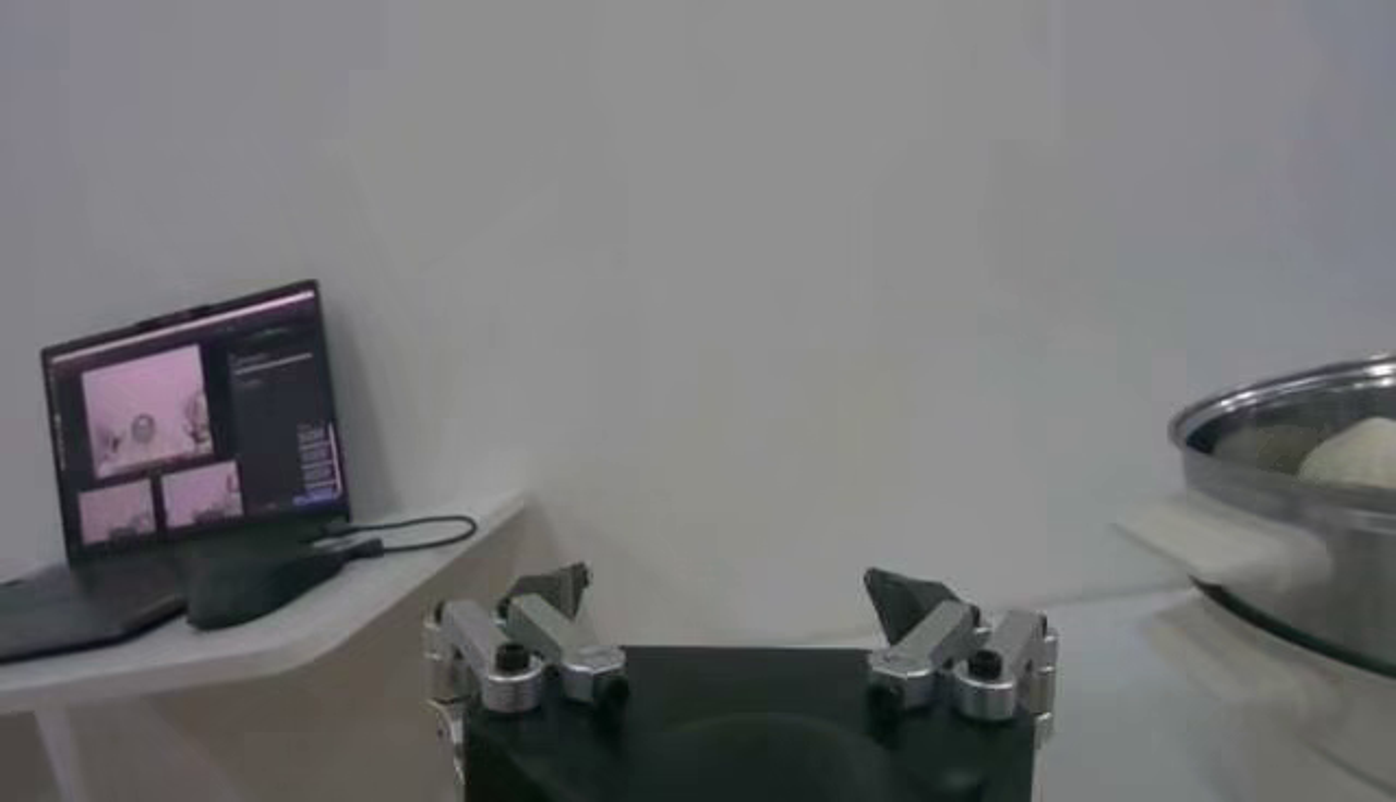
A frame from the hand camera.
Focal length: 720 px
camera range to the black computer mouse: 18.4 inches
